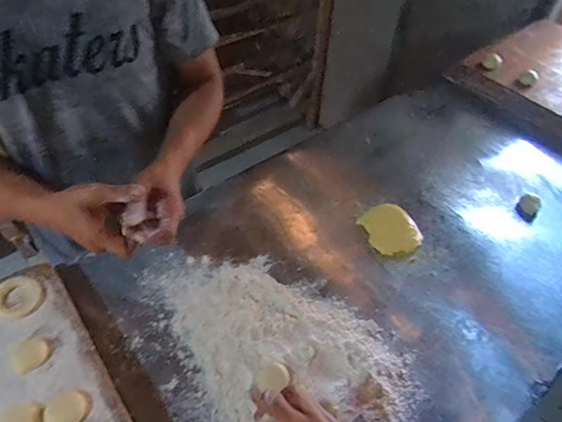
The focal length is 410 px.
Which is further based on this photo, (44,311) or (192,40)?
(192,40)

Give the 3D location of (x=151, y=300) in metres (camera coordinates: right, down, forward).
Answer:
(-0.211, 0.145, 0.666)

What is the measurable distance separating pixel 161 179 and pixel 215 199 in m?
0.286

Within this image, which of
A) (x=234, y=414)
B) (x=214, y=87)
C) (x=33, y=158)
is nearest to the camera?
(x=234, y=414)

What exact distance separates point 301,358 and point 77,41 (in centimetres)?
54.3

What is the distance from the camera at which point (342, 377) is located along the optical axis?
0.585 meters

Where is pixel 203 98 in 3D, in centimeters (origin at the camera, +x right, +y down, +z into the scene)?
(-13.6, -19.6, 71.7)

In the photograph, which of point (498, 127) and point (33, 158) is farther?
point (498, 127)

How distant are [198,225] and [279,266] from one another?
21.8 cm

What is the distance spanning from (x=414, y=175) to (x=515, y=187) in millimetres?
229

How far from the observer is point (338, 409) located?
56.3cm

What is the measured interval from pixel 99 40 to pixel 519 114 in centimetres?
97.0

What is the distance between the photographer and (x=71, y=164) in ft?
2.087

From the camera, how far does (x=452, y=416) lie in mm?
569

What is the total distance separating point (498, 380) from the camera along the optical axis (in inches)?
23.68

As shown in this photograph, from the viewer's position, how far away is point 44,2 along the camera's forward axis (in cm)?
53.8

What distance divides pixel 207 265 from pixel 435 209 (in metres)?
0.450

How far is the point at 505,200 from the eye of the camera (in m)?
0.839

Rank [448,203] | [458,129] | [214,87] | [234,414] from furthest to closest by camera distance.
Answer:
1. [458,129]
2. [448,203]
3. [214,87]
4. [234,414]

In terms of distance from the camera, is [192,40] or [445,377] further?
[192,40]

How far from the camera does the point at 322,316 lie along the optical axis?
0.639m

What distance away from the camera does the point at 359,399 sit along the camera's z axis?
57.5cm

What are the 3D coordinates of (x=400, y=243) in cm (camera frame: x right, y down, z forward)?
(21.8, 5.8, 74.8)
